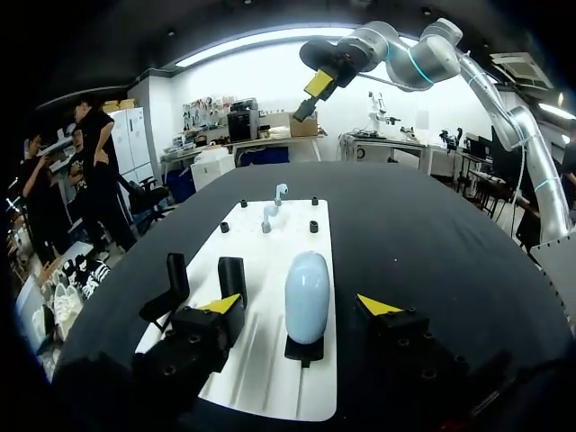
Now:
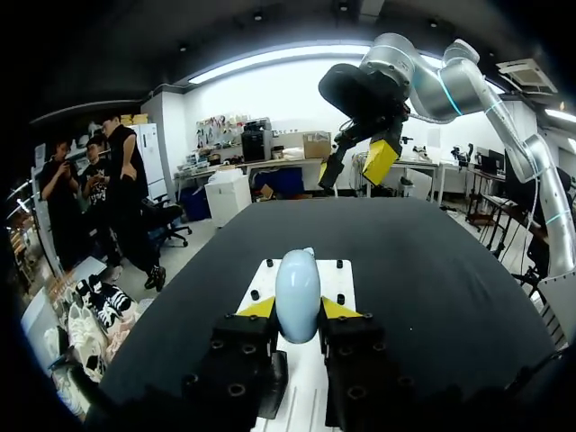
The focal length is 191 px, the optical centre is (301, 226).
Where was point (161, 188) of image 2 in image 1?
[148, 171]
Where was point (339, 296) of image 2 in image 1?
[312, 222]
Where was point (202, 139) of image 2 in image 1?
[188, 122]
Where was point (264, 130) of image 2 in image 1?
[250, 109]
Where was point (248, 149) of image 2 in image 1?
[235, 129]
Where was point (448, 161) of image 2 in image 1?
[436, 144]
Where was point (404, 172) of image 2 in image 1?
[391, 153]
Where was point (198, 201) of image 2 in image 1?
[184, 182]
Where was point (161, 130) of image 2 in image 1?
[148, 114]
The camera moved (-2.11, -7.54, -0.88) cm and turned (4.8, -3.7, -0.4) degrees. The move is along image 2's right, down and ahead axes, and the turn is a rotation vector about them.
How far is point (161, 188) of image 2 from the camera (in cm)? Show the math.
In image 1: (148, 171)
Lens distortion: too large to triangulate
Estimated depth ≈ 265.9 cm
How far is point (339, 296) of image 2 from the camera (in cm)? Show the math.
In image 1: (312, 222)
Lens distortion: small
Without the rotation = (312, 222) rotated by (-4.8, 3.7, 0.4) degrees = (324, 238)
Disparity in y = 238 − 296 = -58 px
Pixels from centre = 238 − 226 = 12 px
Depth = (focal length × move down − pixels from centre × move ahead) ÷ disparity = (191 × (-7.54) − 12 × (-0.88)) ÷ (-58) = (-1440.14 − (-10.56)) ÷ (-58) = -1429.58 ÷ (-58) = 24.6 cm
